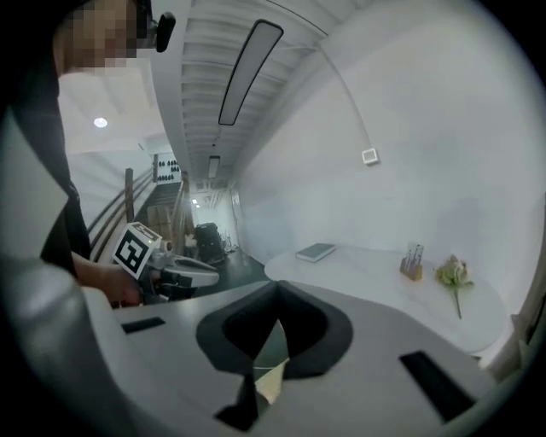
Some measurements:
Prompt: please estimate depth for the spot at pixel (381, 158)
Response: That's 56.6 centimeters.

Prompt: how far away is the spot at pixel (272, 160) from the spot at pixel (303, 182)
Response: Approximately 66.6 centimeters.

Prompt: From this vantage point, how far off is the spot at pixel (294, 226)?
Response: About 144.2 centimeters from the camera.

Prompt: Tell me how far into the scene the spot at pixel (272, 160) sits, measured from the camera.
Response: Roughly 162.0 centimeters from the viewpoint.

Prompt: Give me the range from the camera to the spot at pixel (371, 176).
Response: That's 64.7 centimeters.

